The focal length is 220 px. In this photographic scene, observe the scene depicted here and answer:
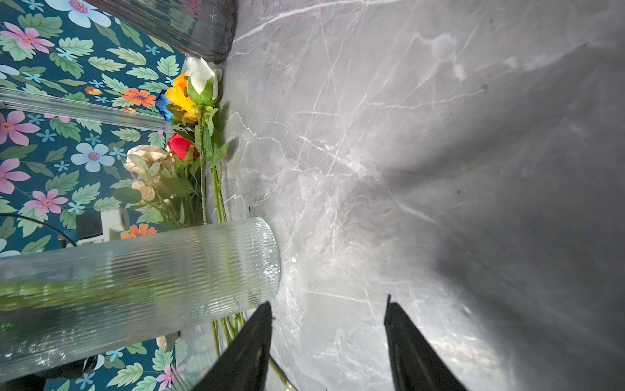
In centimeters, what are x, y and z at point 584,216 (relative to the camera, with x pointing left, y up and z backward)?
(-8.7, -0.9, -7.4)

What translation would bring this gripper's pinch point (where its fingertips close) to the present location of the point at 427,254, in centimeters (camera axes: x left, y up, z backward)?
(-5.2, 1.9, -1.7)

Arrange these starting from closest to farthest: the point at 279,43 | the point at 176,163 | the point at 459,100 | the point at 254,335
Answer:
1. the point at 254,335
2. the point at 459,100
3. the point at 279,43
4. the point at 176,163

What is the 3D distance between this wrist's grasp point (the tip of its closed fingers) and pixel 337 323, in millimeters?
76

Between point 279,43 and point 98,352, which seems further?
point 279,43

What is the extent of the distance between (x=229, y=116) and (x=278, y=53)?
0.135 meters

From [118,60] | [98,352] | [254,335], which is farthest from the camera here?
[118,60]

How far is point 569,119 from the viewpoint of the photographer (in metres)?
0.077

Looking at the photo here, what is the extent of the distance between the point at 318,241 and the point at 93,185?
84.1cm

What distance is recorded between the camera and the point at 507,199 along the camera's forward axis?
0.089 metres

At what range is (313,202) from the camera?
0.177 metres

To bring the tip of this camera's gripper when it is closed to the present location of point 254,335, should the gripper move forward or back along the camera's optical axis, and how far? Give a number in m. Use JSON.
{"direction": "back", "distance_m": 0.021}

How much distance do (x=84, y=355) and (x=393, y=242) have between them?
0.215 m

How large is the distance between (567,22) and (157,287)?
262mm

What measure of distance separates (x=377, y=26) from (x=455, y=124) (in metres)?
0.078

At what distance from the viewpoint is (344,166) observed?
0.502ft

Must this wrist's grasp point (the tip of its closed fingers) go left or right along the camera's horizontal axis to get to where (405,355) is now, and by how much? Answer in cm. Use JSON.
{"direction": "right", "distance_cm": 2.6}

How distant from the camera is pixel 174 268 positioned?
17.3cm

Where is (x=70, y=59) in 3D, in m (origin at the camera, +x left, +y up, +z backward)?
(0.615, 0.289, -0.525)

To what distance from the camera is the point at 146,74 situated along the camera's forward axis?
1.964 feet

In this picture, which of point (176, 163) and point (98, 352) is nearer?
point (98, 352)

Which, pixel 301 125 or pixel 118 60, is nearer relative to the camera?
pixel 301 125

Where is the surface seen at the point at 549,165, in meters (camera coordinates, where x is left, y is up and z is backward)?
(-0.082, 0.008, -0.080)

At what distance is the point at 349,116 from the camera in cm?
15.0

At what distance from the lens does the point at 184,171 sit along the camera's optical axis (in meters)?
0.413

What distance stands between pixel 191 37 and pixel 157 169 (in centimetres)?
24.5

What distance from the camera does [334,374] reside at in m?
0.160
